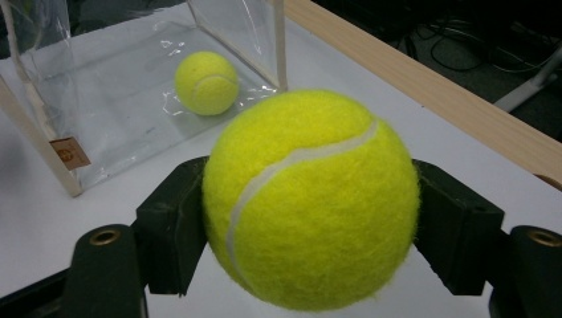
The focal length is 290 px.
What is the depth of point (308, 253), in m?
0.07
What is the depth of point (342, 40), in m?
0.46
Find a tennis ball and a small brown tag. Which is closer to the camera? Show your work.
Tennis ball: at (310, 191), depth ≈ 6.5 cm
Small brown tag: at (66, 147), depth ≈ 23.9 cm
Compare the depths: 6.5 < 23.9
Closer: tennis ball
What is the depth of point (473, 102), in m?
0.37
